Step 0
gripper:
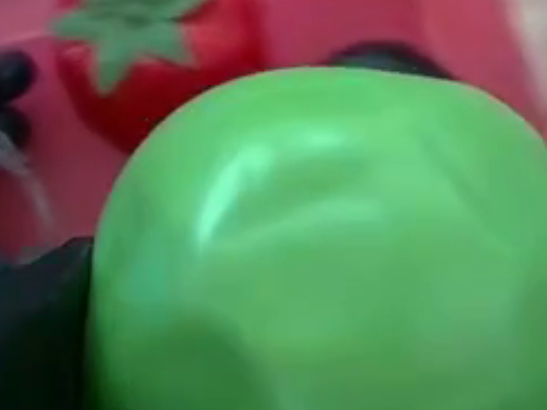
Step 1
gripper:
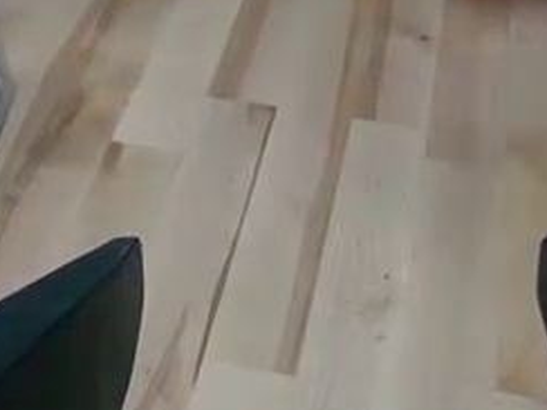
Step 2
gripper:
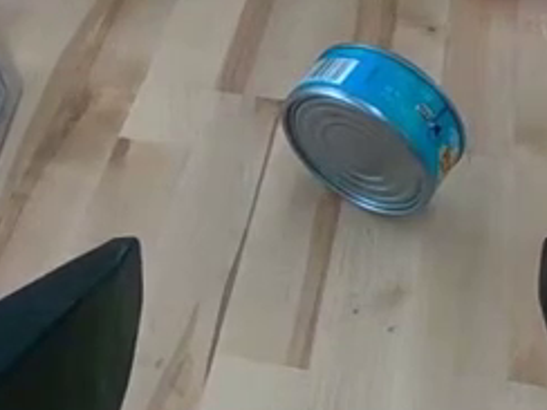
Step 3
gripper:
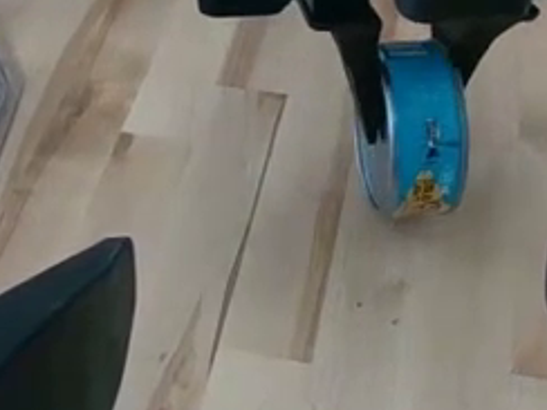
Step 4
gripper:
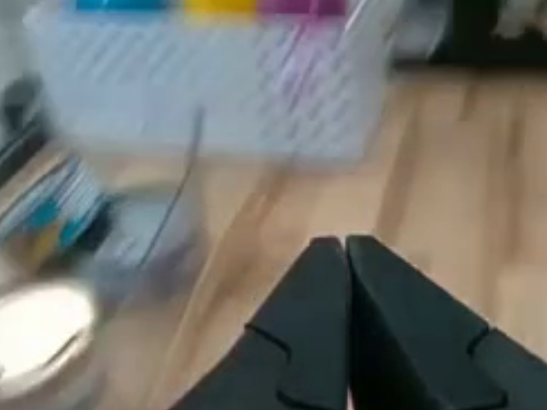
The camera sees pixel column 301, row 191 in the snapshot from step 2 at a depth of 38.5cm.
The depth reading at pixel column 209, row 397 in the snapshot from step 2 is 32.9cm.
